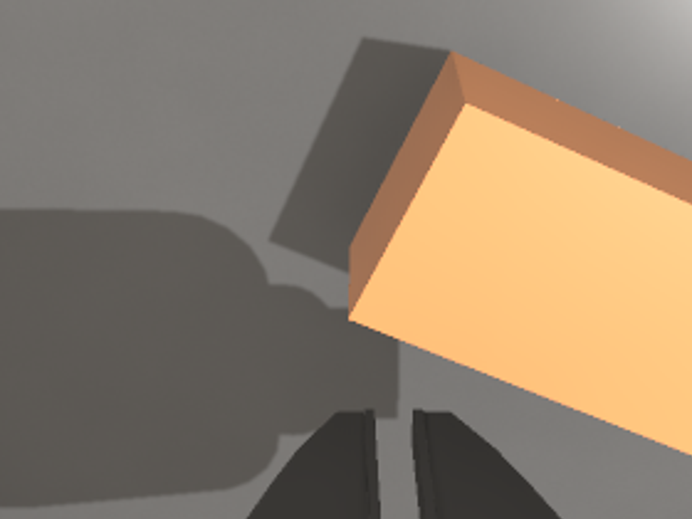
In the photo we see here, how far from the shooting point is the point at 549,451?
7.08 inches

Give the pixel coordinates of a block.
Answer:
(616, 275)

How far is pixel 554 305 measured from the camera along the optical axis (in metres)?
0.14

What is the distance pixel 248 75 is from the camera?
0.480ft

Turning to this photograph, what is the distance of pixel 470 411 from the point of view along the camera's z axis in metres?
0.18

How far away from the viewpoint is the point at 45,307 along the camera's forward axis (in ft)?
0.55

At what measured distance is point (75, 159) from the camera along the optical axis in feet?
0.50

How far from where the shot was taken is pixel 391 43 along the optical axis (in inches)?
5.66
